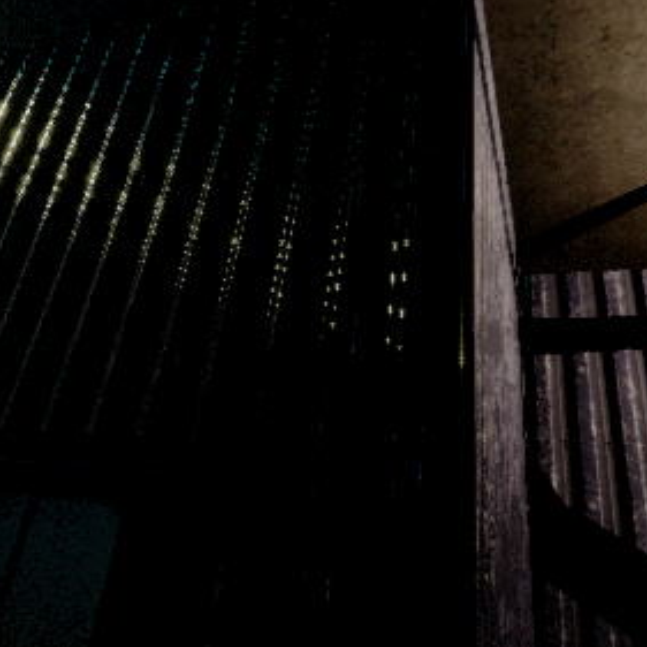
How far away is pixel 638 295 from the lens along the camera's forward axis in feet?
13.4

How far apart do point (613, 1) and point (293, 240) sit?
1539mm

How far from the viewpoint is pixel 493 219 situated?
107 inches

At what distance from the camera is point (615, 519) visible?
3.57 meters

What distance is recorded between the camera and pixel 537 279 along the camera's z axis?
4.26 metres

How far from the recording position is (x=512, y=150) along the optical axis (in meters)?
3.47

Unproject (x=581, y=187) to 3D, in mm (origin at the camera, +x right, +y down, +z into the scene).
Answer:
(1131, -640, 3646)

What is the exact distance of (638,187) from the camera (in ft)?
11.9

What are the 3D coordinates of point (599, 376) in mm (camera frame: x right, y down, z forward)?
(1257, 224, 3908)

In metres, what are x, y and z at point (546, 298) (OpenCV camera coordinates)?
(1.11, -0.16, 4.19)

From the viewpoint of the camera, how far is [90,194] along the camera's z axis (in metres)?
2.54

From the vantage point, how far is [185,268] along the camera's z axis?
2.24 metres

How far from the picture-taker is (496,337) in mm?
2495
